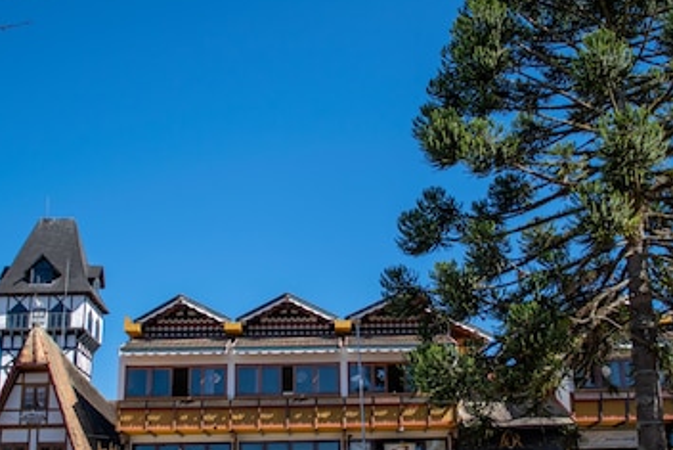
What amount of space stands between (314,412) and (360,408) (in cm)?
218

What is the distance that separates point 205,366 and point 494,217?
17.5 meters

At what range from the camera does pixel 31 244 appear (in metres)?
78.5

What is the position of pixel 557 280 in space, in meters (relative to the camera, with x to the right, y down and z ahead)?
(5.99, 1.50, 26.52)

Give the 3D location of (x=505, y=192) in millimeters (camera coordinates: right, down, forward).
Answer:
(4850, -927, 28154)

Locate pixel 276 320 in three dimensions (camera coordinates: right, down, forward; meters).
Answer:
(-2.58, 4.12, 42.35)

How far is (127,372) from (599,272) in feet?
70.4

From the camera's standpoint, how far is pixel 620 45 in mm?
23860

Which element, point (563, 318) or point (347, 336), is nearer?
point (563, 318)

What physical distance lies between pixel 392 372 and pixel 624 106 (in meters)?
17.6

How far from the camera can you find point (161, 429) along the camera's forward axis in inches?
1552

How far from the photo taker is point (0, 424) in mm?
41854

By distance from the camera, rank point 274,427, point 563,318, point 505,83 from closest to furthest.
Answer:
point 563,318 → point 505,83 → point 274,427

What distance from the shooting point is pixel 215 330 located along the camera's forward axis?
41.9 metres

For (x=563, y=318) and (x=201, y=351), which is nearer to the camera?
(x=563, y=318)

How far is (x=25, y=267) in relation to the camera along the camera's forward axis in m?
76.7

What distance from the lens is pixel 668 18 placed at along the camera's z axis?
25.0m

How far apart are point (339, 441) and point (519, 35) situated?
19.6 metres

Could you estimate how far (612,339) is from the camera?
28.0m

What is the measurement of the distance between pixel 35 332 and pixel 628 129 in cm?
2965

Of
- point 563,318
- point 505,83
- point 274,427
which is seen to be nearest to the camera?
point 563,318

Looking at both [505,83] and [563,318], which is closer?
[563,318]

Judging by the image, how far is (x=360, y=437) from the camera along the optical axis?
40.3 m
